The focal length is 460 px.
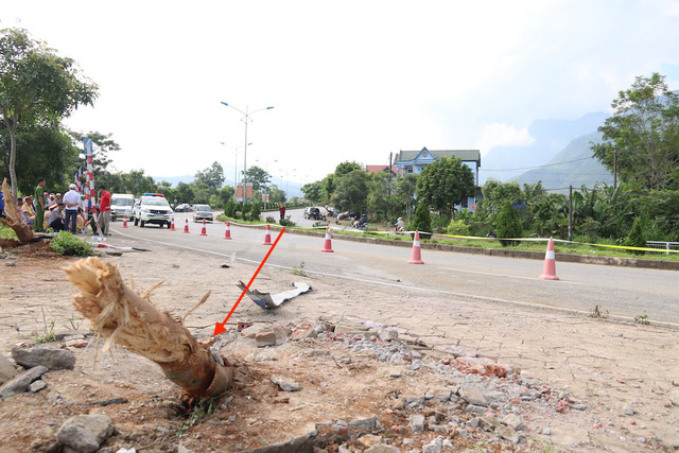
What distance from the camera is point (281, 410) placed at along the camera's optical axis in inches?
96.7

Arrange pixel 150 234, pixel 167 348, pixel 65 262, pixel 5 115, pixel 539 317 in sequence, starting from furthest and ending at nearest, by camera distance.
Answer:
pixel 150 234, pixel 5 115, pixel 65 262, pixel 539 317, pixel 167 348

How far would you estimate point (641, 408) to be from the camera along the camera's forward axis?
9.29ft

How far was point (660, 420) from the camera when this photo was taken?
268cm

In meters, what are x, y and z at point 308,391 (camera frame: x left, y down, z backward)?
(0.19, 0.98, -2.74)

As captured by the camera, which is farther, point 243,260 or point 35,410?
point 243,260

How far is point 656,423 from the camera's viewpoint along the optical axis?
2639 mm

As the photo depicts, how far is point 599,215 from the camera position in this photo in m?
19.4

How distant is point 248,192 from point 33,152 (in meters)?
57.1

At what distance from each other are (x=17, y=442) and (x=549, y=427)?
2.60 meters

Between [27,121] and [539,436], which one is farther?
[27,121]

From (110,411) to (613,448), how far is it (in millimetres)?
2562

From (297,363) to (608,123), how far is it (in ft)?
132

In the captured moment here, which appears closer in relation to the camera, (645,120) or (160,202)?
(160,202)

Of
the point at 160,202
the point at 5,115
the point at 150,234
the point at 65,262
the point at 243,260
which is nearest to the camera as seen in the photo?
the point at 65,262

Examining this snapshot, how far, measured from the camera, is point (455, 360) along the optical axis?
3594 mm

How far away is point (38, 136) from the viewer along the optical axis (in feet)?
70.2

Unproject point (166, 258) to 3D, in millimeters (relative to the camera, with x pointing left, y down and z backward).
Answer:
(3657, 671, -9750)

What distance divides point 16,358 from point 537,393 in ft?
10.4

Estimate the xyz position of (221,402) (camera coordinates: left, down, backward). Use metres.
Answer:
(0.64, 0.95, -2.48)

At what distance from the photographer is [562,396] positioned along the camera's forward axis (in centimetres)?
295

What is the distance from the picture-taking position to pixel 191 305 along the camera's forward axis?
5.13 m

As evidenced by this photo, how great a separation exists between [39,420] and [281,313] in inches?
118
